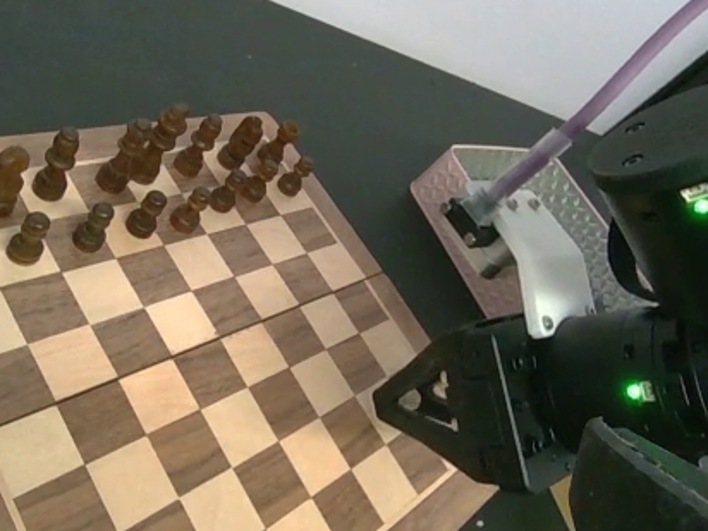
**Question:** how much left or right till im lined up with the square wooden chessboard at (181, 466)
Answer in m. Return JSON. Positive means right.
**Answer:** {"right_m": -0.038}

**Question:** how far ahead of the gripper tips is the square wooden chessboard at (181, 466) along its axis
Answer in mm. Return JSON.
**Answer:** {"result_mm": 146}

